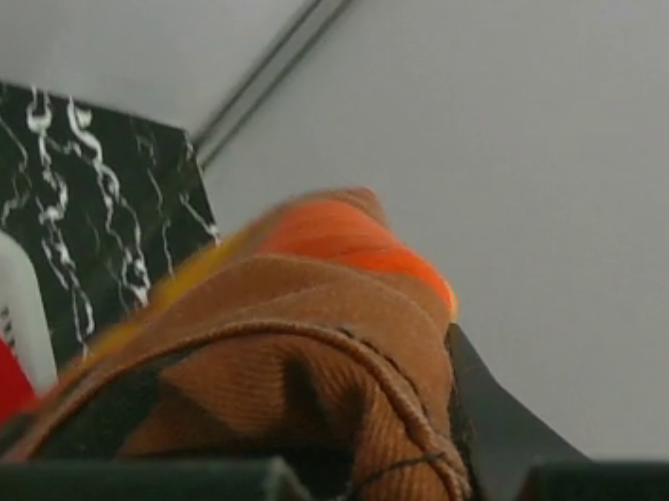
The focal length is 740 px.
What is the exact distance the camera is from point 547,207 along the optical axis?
20.54 inches

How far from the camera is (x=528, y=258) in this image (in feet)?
1.735

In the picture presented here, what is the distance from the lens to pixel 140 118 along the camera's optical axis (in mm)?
780

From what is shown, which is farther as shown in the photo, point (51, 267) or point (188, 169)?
point (188, 169)

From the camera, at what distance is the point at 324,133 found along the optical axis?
0.701 m

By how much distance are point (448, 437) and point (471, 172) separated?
507mm

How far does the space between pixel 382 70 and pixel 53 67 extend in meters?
0.297

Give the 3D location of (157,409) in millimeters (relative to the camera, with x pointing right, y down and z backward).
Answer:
(-23, 21, -102)

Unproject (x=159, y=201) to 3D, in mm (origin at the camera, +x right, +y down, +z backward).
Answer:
(-164, -47, -728)

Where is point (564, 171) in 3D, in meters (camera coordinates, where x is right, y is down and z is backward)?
(0.165, -0.057, -0.516)

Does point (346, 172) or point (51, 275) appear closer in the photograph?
point (51, 275)

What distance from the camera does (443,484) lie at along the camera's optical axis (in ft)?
0.251

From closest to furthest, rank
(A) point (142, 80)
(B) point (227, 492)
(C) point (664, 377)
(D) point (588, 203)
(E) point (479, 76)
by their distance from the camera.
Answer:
(B) point (227, 492) → (C) point (664, 377) → (D) point (588, 203) → (E) point (479, 76) → (A) point (142, 80)

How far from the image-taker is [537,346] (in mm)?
515

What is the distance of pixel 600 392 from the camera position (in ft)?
1.566

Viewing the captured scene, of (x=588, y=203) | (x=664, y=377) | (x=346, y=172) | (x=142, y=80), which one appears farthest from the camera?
(x=142, y=80)

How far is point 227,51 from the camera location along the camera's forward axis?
0.745m

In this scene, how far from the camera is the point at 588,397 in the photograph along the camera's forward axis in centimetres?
48.2

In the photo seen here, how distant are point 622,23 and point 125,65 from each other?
1.499 ft

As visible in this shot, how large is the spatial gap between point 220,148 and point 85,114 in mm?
139

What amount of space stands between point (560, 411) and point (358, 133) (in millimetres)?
308

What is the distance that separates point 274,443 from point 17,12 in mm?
645

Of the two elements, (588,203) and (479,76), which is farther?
(479,76)
